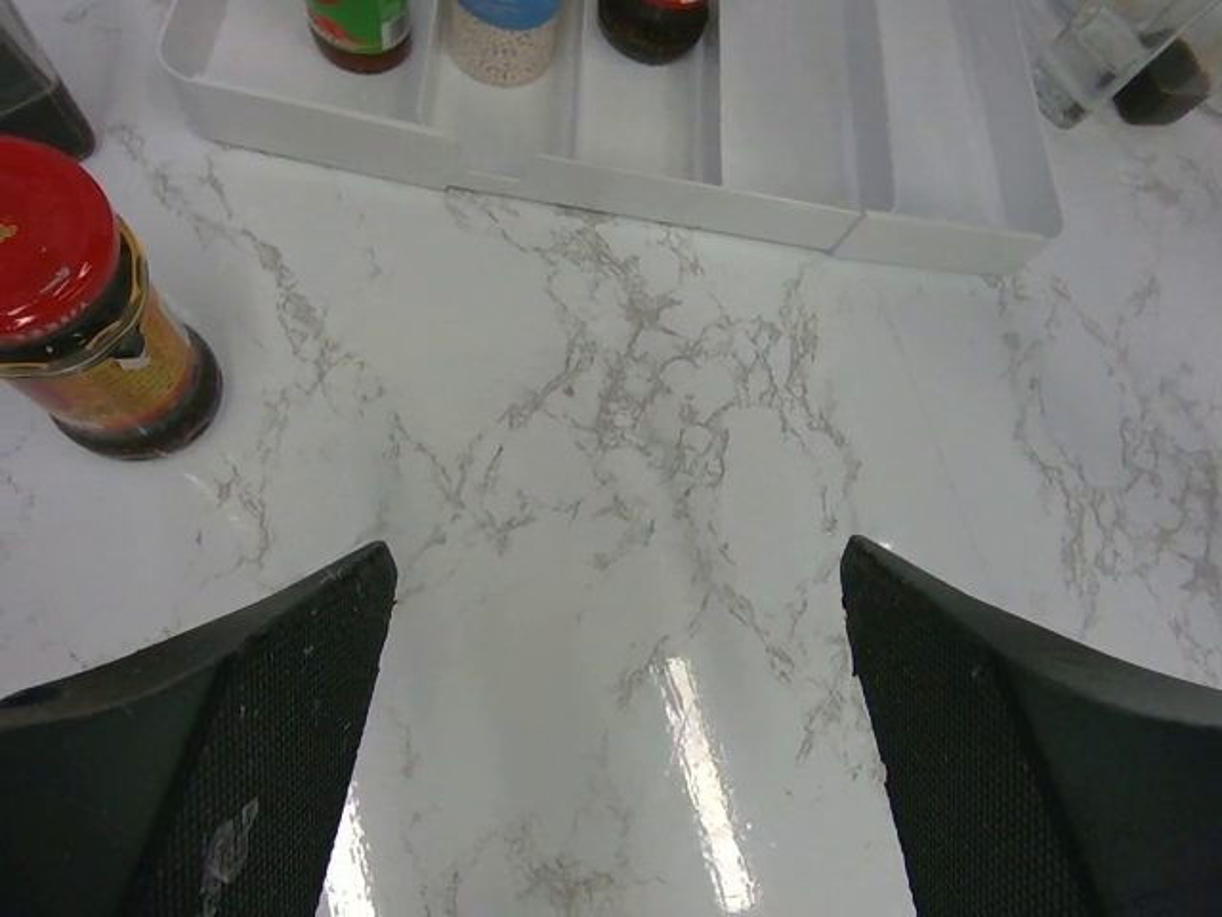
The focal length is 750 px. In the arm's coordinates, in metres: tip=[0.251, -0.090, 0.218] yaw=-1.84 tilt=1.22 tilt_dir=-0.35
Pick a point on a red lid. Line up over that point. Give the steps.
Red lid: pixel (58, 218)
Going straight down, the gripper lands at: (521, 649)
Gap right in the picture ≈ -0.151 m
Gap up in the picture ≈ 0.108 m
Picture right, in the arm's axes = (cos(yaw), sin(yaw)) = (cos(-1.84), sin(-1.84)) = (-0.266, -0.964)
Picture up, in the arm's axes = (-sin(yaw), cos(yaw)) = (0.964, -0.266)
Move = gap right * picture right + gap up * picture up = -0.151 * (-0.266, -0.964) + 0.108 * (0.964, -0.266) = (0.144, 0.117) m
Target = tip + move = (0.251, -0.090) + (0.144, 0.117) = (0.395, 0.027) m
Distance to move = sqrt(0.144^2 + 0.117^2) = 0.186 m
Lined up before the move (within 0.02 m)? 0.186 >= 0.02, so no
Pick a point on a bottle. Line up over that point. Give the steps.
Bottle: pixel (646, 29)
Going straight down, the gripper lands at: (521, 649)
Gap right in the picture ≈ 0.053 m
Gap up in the picture ≈ 0.341 m
Picture right, in the arm's axes = (cos(yaw), sin(yaw)) = (cos(-1.84), sin(-1.84)) = (-0.266, -0.964)
Picture up, in the arm's axes = (-sin(yaw), cos(yaw)) = (0.964, -0.266)
Move = gap right * picture right + gap up * picture up = 0.053 * (-0.266, -0.964) + 0.341 * (0.964, -0.266) = (0.315, -0.142) m
Target = tip + move = (0.251, -0.090) + (0.315, -0.142) = (0.566, -0.232) m
Distance to move = sqrt(0.315^2 + (-0.142)^2) = 0.346 m
Lined up before the move (within 0.02 m)? 0.346 >= 0.02, so no
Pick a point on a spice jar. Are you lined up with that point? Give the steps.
Spice jar: pixel (125, 381)
Going straight down, the gripper lands at: (521, 649)
Gap right in the picture ≈ -0.150 m
Gap up in the picture ≈ 0.083 m
Picture right, in the arm's axes = (cos(yaw), sin(yaw)) = (cos(-1.84), sin(-1.84)) = (-0.266, -0.964)
Picture up, in the arm's axes = (-sin(yaw), cos(yaw)) = (0.964, -0.266)
Move = gap right * picture right + gap up * picture up = -0.150 * (-0.266, -0.964) + 0.083 * (0.964, -0.266) = (0.120, 0.123) m
Target = tip + move = (0.251, -0.090) + (0.120, 0.123) = (0.371, 0.033) m
Distance to move = sqrt(0.120^2 + 0.123^2) = 0.172 m
Lined up (within 0.02 m)? 0.172 >= 0.02, so no
